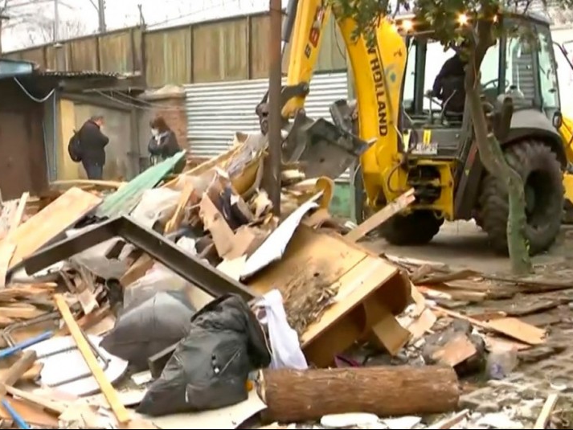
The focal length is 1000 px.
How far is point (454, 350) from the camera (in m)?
6.824
